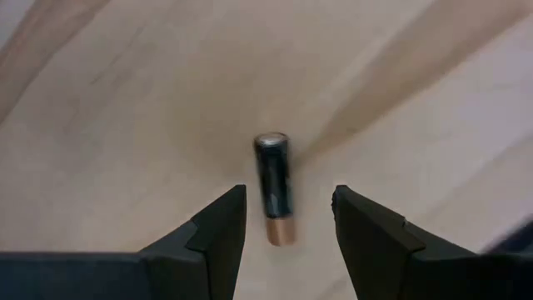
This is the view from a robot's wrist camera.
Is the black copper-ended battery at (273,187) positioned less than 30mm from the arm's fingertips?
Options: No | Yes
Yes
